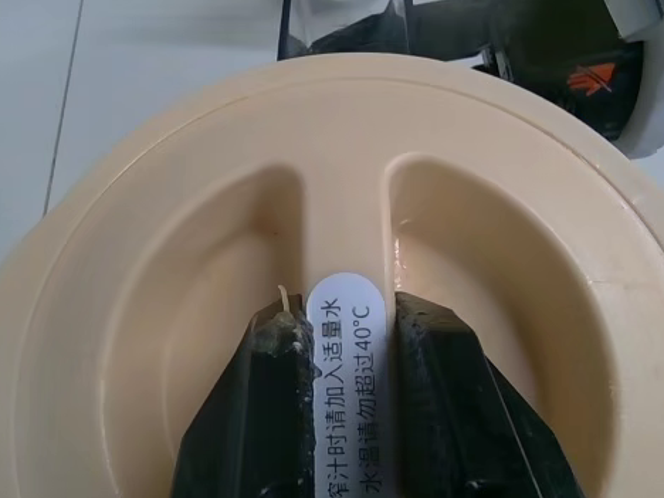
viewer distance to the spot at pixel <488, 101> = 11.3 cm.
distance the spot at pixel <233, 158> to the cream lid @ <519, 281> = 6.0 cm.
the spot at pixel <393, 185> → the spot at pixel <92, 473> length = 7.3 cm.
